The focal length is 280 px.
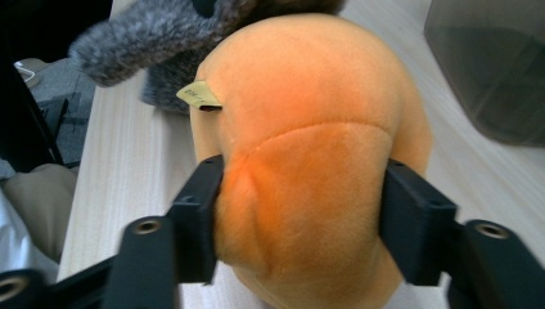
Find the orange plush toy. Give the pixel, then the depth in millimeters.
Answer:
[309,129], 76 millimeters

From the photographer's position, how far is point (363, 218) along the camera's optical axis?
3.13 inches

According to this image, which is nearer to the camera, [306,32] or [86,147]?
[306,32]

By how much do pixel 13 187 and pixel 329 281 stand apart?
33.0cm

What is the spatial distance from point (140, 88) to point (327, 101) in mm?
239

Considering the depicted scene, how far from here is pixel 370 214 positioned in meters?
0.08

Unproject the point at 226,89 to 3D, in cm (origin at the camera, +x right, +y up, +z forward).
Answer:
(-1.4, 2.0, 8.8)

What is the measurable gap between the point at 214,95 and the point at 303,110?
31mm

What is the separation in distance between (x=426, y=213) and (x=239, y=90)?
2.39 inches

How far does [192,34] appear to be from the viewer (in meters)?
0.13

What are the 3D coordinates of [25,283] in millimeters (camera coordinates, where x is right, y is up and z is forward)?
(-46, -24, 52)

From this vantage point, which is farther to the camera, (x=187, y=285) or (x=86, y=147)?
(x=86, y=147)

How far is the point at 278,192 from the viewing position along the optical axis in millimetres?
76

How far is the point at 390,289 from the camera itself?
9.4 cm

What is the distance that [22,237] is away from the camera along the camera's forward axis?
0.747 feet

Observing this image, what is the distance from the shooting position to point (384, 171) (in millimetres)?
85

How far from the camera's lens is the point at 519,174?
19.8 centimetres

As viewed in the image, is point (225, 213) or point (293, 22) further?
point (293, 22)
